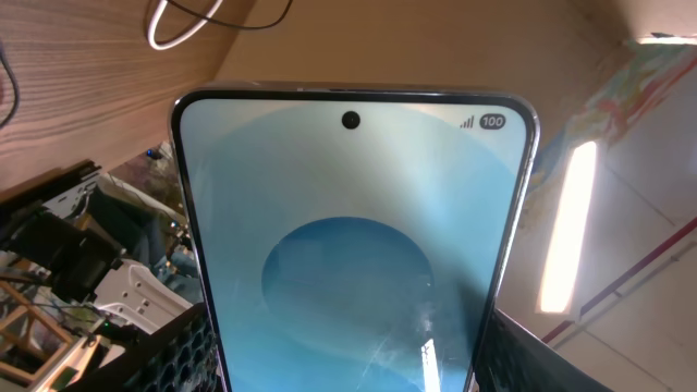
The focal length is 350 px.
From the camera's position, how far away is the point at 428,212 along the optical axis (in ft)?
0.256

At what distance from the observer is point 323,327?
9.1cm

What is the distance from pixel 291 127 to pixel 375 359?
65mm

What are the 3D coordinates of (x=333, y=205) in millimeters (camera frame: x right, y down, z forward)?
(-3, 2, 78)

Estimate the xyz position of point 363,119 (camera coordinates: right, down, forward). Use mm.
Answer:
(3, -16, 70)

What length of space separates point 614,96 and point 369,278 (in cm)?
317.2

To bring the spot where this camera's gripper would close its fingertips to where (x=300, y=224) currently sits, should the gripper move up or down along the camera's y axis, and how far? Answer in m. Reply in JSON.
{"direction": "up", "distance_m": 0.028}

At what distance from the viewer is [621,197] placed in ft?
8.527

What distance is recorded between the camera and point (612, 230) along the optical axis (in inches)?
103.76

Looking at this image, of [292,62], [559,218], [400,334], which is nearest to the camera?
[400,334]

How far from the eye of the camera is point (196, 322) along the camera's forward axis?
0.082 m

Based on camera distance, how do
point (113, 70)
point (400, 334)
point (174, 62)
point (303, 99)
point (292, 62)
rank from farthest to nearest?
point (292, 62), point (174, 62), point (113, 70), point (400, 334), point (303, 99)

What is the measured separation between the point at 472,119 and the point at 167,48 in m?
0.614

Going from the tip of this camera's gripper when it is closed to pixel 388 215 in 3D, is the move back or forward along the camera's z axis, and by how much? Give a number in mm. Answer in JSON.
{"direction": "back", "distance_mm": 17}

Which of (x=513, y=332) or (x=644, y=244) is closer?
(x=513, y=332)

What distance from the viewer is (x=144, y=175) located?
2074 millimetres

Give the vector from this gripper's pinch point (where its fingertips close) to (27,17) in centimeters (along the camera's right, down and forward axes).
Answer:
(-28.0, -19.1, 21.2)

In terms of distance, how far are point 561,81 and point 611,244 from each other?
2.413 metres

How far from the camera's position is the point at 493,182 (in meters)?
0.074

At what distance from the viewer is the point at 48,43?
342mm

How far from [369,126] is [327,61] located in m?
0.811

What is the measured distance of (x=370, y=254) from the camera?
8.2cm

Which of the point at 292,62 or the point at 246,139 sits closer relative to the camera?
the point at 246,139

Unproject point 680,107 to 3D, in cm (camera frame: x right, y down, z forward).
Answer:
(231.2, -63.1, 244.0)

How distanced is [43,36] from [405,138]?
1.389 feet

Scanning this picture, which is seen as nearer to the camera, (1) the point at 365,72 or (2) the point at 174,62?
(2) the point at 174,62

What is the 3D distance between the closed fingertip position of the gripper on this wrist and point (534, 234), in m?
3.107
